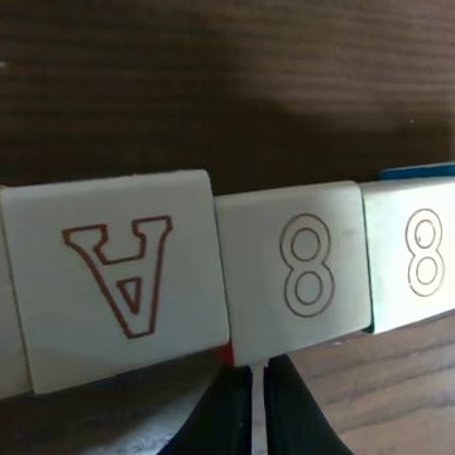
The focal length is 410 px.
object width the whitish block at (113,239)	1 inch
